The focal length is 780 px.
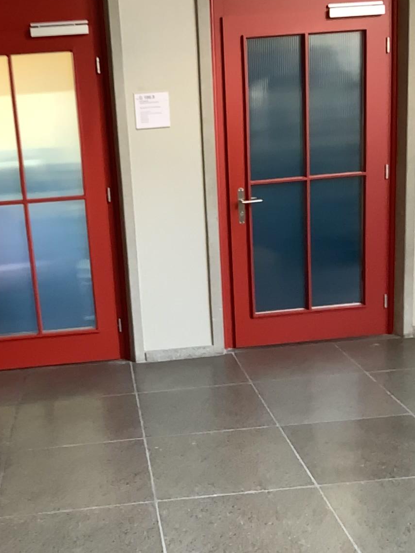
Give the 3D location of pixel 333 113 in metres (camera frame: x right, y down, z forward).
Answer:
(0.79, -1.03, 5.07)

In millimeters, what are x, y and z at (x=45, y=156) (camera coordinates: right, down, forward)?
(-1014, -751, 4900)

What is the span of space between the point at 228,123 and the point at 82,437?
2230mm

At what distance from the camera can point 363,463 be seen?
351 centimetres

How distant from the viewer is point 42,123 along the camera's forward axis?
486 cm

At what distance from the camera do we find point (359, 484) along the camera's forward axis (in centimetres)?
330

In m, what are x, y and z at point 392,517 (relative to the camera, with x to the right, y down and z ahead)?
(0.71, 0.93, 3.02)

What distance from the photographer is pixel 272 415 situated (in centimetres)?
410

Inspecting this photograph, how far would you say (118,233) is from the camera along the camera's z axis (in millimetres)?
4961

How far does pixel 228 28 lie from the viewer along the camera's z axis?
16.1 feet

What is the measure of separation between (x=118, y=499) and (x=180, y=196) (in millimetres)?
2271

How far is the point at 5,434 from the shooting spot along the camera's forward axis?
3.99 metres

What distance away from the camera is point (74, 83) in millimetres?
4835

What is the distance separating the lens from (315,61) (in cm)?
500

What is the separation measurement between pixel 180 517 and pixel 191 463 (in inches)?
20.1
